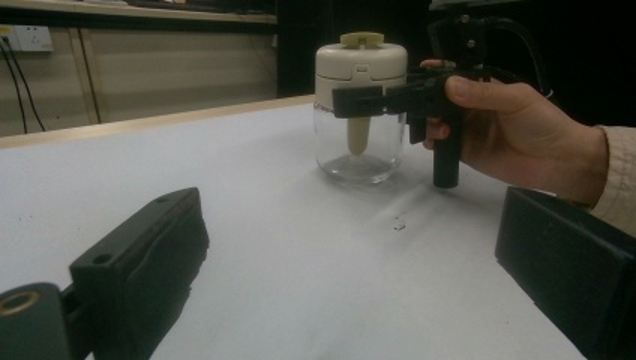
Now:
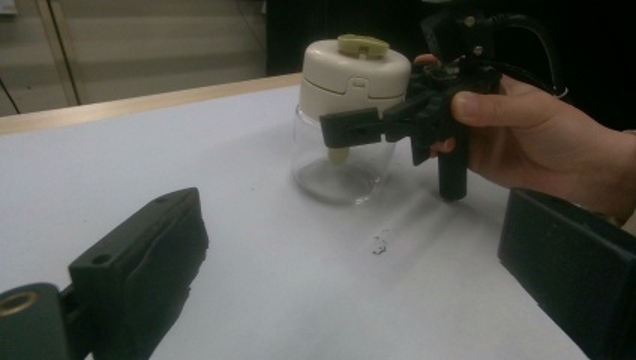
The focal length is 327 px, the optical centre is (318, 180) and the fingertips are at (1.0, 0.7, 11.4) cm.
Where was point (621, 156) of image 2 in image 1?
[590, 144]
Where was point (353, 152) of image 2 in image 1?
[370, 143]
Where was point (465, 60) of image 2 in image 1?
[461, 55]
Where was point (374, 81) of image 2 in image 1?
[375, 65]
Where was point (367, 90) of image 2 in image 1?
[369, 73]
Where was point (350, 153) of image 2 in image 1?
[368, 145]
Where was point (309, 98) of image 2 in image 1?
[323, 89]
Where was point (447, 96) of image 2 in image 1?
[442, 78]
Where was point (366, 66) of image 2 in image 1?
[367, 54]
